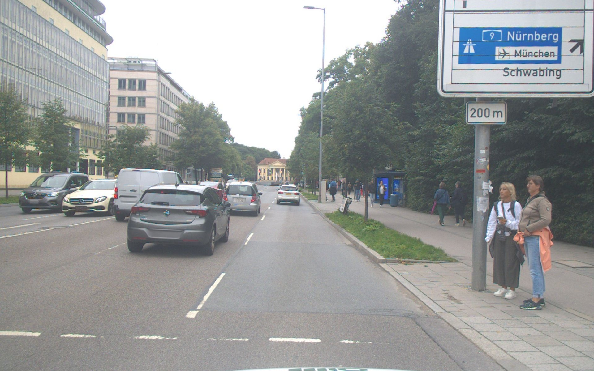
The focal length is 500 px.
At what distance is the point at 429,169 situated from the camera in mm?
27438

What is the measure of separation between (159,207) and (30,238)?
4.43 metres

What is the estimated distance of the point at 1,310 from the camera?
571 cm

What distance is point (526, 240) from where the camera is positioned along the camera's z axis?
692 centimetres

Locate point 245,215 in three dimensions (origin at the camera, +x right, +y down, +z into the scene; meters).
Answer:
(-2.69, 1.48, 23.60)

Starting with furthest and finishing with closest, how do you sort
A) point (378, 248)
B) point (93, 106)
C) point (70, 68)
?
point (93, 106), point (70, 68), point (378, 248)

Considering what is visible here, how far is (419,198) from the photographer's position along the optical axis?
29375 millimetres

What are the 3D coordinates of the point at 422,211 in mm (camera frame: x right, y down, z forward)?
(6753, 1516, 27936)

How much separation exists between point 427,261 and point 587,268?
302 cm

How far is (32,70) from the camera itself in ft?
161

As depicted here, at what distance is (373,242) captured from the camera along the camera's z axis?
12743 millimetres

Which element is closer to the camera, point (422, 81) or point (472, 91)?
point (472, 91)

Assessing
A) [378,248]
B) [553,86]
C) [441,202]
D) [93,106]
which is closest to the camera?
[553,86]

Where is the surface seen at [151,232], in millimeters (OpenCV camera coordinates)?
(-2863, 918, 9533)

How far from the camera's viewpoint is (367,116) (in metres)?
18.4

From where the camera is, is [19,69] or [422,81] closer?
[422,81]

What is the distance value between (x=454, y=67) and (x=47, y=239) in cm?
986

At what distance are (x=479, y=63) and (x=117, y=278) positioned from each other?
6401mm

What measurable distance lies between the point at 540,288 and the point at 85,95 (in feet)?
208

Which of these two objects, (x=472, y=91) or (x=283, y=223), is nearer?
(x=472, y=91)

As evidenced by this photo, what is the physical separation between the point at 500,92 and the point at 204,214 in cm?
581

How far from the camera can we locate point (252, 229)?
16.6 m

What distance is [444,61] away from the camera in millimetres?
7635
